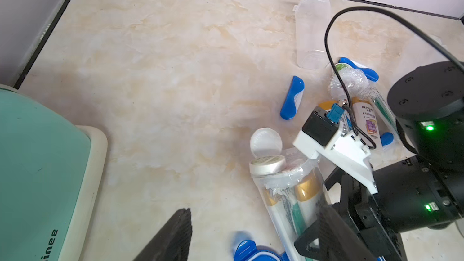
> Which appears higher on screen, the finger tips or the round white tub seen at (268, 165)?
The round white tub seen at (268, 165) is higher in the photo.
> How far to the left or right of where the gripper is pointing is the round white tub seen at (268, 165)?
Lining my fingers up with the round white tub takes a sideways move of 1.8 centimetres to the right.
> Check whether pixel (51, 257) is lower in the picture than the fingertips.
Yes.
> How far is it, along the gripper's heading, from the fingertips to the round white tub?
The approach depth from the fingertips to the round white tub is about 11.8 centimetres.
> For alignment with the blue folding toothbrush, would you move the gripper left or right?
The blue folding toothbrush lies to the gripper's right.
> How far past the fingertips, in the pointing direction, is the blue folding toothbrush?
The approach depth from the fingertips to the blue folding toothbrush is about 30.6 centimetres.
